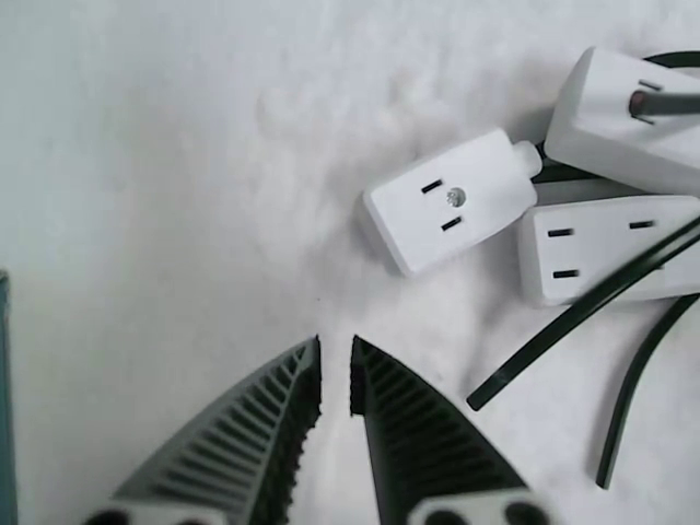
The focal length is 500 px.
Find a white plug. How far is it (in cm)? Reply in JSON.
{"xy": [461, 196], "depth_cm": 12.6}
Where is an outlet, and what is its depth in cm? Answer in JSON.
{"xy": [650, 153], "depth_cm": 11.9}
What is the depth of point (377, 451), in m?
0.098
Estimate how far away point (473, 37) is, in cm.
14.8
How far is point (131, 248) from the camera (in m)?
0.164
